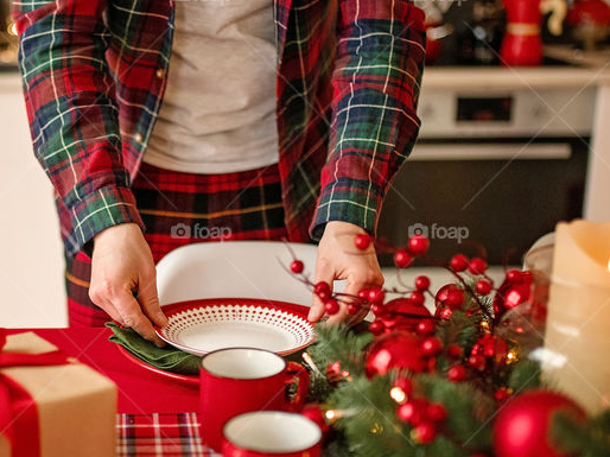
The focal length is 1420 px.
<question>Estimate the actual length of the red rimmed plate seen at column 236, row 325.
A. 0.18 m
B. 0.37 m</question>
<answer>A.</answer>
